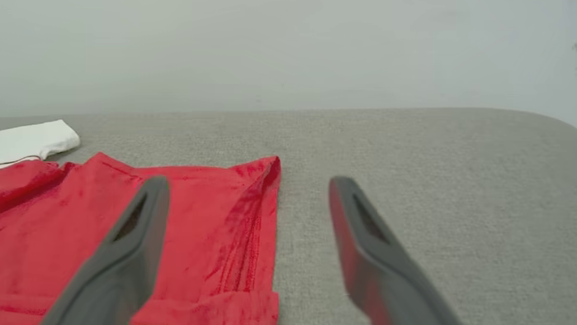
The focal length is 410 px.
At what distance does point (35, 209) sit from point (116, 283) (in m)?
0.300

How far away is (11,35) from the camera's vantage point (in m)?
0.600

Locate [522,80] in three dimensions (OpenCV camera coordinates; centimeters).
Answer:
(35.5, -12.5, 65.4)

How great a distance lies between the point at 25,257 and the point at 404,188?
0.301 meters

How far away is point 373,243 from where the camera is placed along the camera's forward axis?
0.085 m

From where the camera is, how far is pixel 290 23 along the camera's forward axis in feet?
1.965

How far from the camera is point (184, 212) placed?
317 millimetres

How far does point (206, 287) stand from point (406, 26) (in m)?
0.497

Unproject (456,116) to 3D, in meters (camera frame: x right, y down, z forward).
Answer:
(0.190, -0.053, 0.483)

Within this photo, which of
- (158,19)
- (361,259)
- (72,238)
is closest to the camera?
(361,259)

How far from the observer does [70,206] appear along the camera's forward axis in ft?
1.042

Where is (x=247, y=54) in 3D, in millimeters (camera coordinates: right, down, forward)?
(-65, -168, 622)

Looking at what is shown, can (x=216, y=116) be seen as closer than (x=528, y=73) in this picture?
Yes

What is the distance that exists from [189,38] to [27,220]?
0.390m

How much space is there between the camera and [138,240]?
0.081m

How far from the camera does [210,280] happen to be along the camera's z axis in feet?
0.855

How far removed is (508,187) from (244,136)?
0.248 meters

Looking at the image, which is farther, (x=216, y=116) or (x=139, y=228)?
(x=216, y=116)

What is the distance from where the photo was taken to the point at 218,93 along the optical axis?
25.83 inches

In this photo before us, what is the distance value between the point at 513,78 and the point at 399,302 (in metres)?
0.677

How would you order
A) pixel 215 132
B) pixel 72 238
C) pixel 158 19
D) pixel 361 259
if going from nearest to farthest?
pixel 361 259, pixel 72 238, pixel 215 132, pixel 158 19

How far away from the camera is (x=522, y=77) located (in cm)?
65.1

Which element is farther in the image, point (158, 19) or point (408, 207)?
point (158, 19)
